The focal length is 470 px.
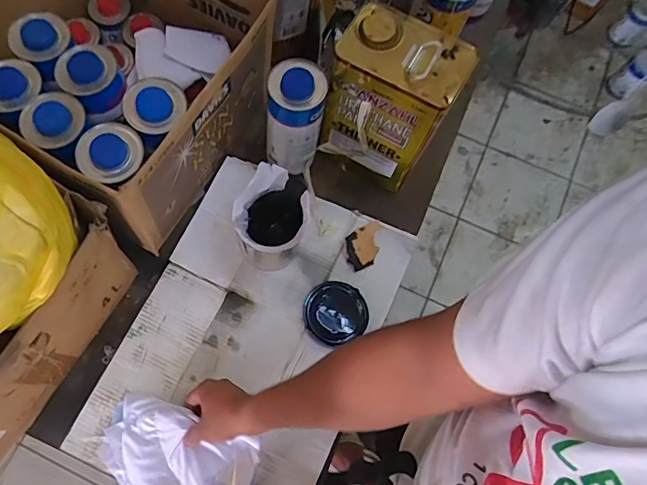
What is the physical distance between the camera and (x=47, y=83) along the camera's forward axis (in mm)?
629

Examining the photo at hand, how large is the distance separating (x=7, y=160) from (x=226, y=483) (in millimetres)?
491

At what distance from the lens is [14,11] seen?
0.73 meters

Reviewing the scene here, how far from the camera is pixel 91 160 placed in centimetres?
56.4

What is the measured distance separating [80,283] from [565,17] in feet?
7.04

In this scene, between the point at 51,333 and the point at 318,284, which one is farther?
the point at 318,284

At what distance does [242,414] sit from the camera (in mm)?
550

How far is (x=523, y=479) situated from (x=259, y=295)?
18.91 inches

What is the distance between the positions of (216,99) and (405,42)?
0.26 meters

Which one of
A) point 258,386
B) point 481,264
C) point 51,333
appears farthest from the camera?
point 481,264

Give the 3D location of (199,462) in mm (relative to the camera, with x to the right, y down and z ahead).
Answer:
(-172, 306, 619)

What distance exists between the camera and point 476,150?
176.0cm

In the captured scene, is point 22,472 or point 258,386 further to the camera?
point 22,472

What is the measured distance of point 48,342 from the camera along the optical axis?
1.807 ft

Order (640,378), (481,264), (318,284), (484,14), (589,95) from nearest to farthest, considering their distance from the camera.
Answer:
(640,378) → (318,284) → (484,14) → (481,264) → (589,95)

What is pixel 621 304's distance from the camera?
243mm

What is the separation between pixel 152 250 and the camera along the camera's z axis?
0.73 metres

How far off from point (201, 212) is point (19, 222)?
37.0cm

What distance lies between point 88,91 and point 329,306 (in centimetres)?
46.5

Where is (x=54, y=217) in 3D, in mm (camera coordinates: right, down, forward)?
(-281, -26, 465)

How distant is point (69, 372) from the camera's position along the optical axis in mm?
656

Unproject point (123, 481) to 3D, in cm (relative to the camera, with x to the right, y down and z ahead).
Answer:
(-28.1, 33.4, 61.2)

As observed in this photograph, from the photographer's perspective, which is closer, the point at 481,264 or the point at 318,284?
the point at 318,284
